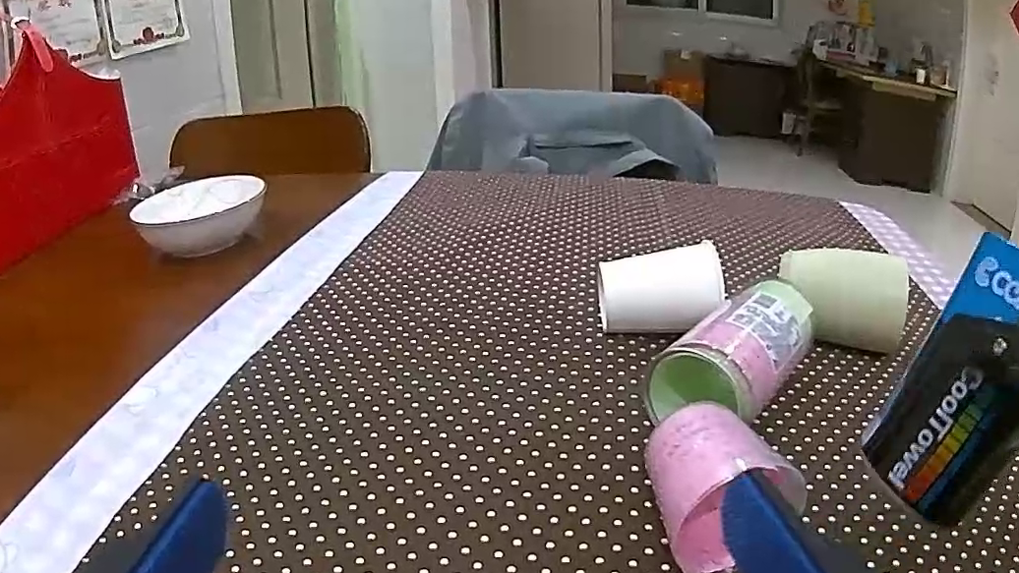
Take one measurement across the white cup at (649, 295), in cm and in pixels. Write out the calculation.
Physical size ~ 9.2 cm
Edges: (600, 306), (724, 280)
Size in the image = sqrt((724 - 600)**2 + (306 - 280)**2) = 127 px
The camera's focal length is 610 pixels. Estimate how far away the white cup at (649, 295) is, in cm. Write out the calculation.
Depth = focal length * physical size / size in the image = 610 * 9.2 / 127 = 44.2 cm
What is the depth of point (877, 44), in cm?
374.2
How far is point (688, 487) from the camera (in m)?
0.248
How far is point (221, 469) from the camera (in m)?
0.334
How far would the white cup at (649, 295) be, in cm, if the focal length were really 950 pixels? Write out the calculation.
Depth = focal length * physical size / size in the image = 950 * 9.2 / 127 = 68.8 cm
